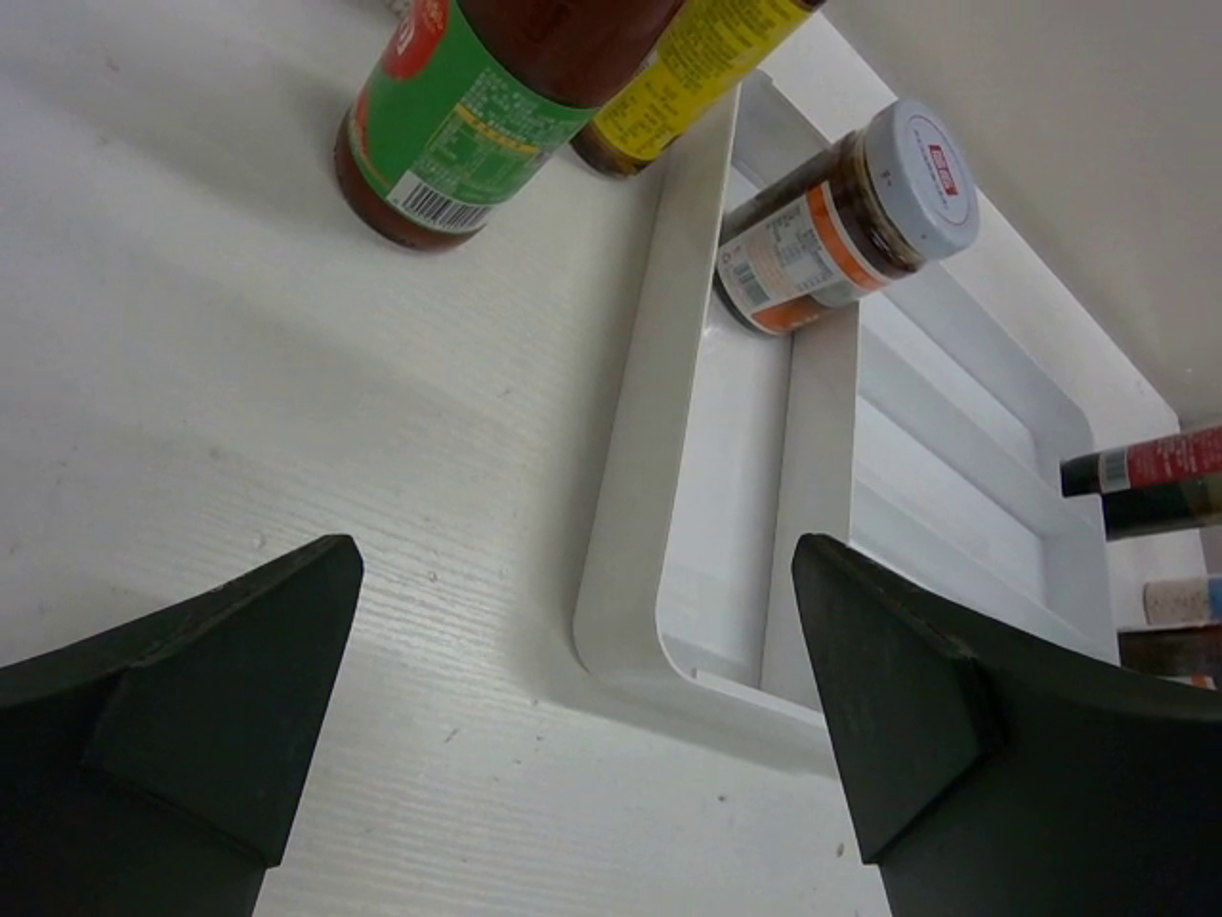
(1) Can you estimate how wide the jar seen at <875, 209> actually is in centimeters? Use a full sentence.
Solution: Measured across, the jar seen at <875, 209> comes to 5.8 cm.
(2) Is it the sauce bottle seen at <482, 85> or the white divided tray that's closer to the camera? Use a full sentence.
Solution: Of the white divided tray and the sauce bottle seen at <482, 85>, the one nearer the lens is the sauce bottle.
